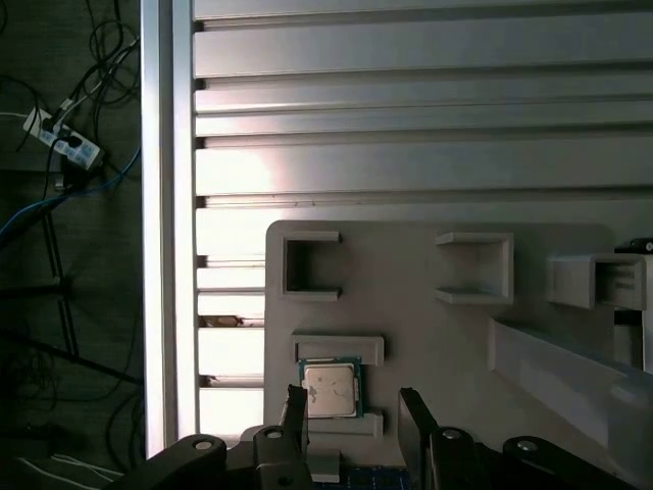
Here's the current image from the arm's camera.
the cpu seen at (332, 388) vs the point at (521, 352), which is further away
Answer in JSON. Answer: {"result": "cpu seen at (332, 388)"}
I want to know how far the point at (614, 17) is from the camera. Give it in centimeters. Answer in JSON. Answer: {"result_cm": 25.6}
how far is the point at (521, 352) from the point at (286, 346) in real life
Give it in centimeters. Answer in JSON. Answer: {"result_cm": 13.7}
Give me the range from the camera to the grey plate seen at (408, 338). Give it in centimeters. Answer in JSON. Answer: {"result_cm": 25.4}
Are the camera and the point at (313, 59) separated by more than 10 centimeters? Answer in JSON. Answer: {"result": true}
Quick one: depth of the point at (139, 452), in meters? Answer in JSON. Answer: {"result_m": 1.131}
